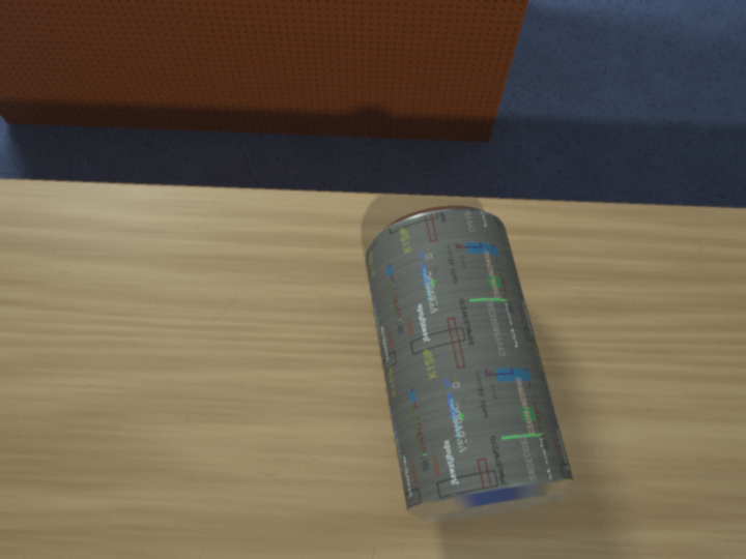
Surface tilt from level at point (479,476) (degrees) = 13
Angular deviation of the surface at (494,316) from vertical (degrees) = 71
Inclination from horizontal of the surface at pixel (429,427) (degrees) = 41
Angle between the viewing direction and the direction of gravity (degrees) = 25
